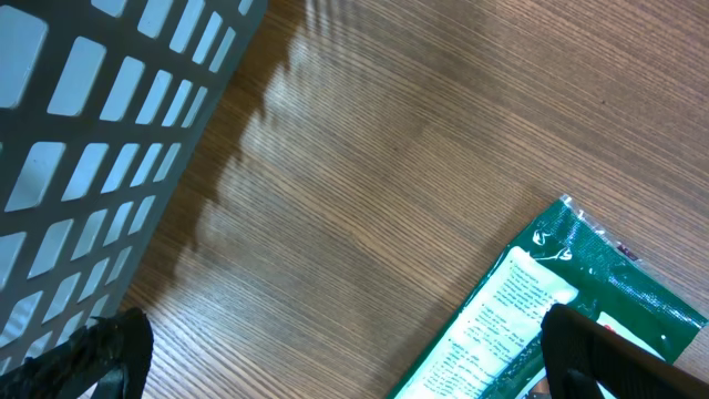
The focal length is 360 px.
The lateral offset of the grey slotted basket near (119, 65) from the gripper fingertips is 0.093 m left.
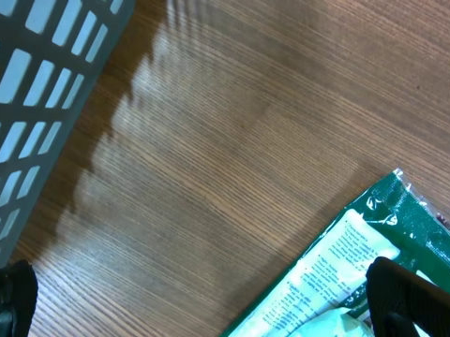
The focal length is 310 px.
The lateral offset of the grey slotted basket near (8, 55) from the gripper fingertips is 0.092 m left.
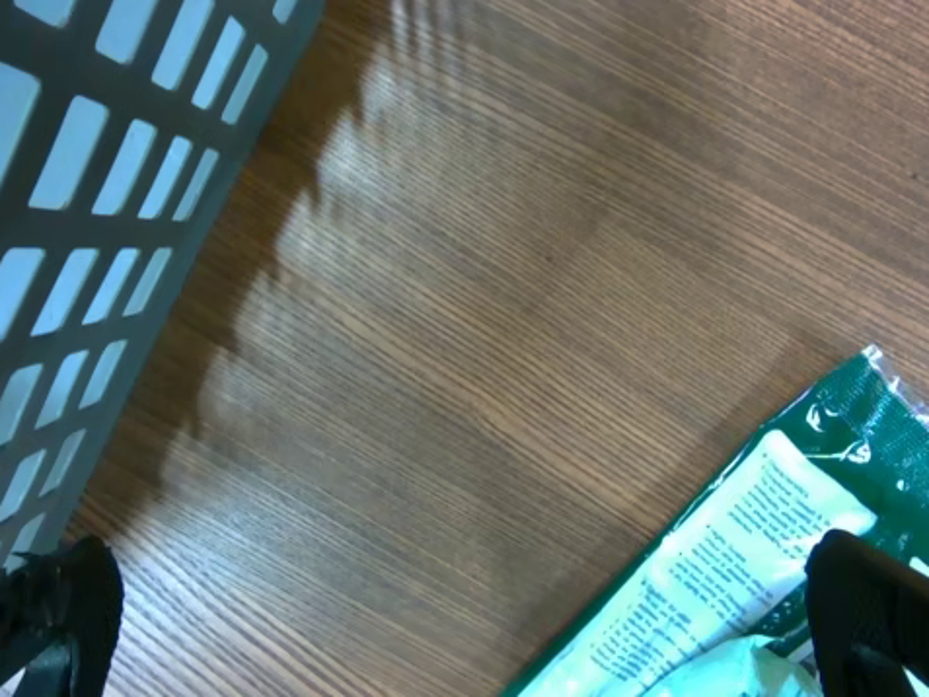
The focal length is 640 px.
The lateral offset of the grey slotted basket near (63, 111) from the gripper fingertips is 0.093 m left.
